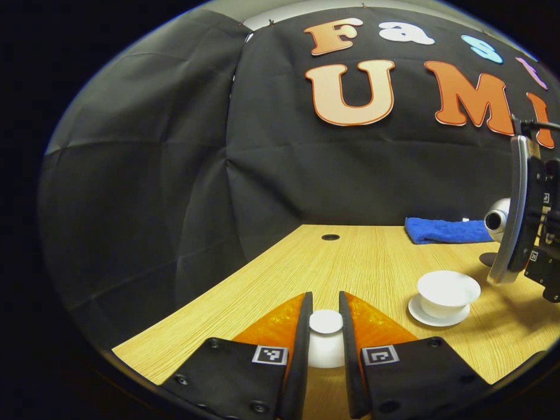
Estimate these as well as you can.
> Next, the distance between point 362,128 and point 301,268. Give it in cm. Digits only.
51.6
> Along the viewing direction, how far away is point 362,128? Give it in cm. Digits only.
53.5
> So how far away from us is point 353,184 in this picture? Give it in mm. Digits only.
603
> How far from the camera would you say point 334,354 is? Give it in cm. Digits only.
6.7
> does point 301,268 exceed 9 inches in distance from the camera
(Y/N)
Y.
